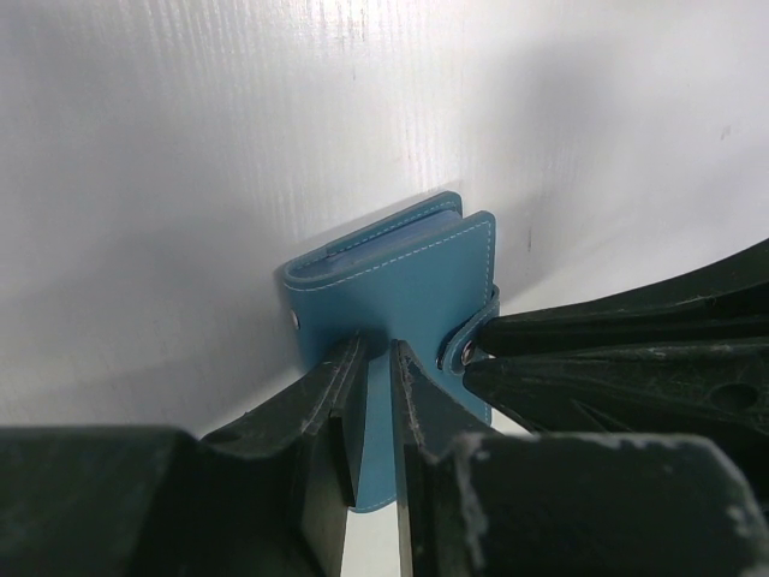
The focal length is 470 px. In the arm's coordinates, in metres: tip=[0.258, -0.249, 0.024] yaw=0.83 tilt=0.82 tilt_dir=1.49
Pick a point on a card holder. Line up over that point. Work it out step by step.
Card holder: at (410, 277)
Going straight down, the gripper lands at: (359, 337)
Offset right in the image ≈ 0.019 m
Offset up in the image ≈ 0.018 m
Image right, in the arm's axes = (cos(yaw), sin(yaw)) = (cos(0.83), sin(0.83)) = (0.675, 0.738)
Image up, in the arm's axes = (-sin(yaw), cos(yaw)) = (-0.738, 0.675)
Move = offset right * image right + offset up * image up = 0.019 * (0.675, 0.738) + 0.018 * (-0.738, 0.675) = (0.000, 0.026) m
Target = tip + move = (0.258, -0.249) + (0.000, 0.026) = (0.258, -0.223) m
Length of the move = sqrt(0.000^2 + 0.026^2) = 0.026 m
Already lined up (within 0.02 m)? 0.026 >= 0.02, so no
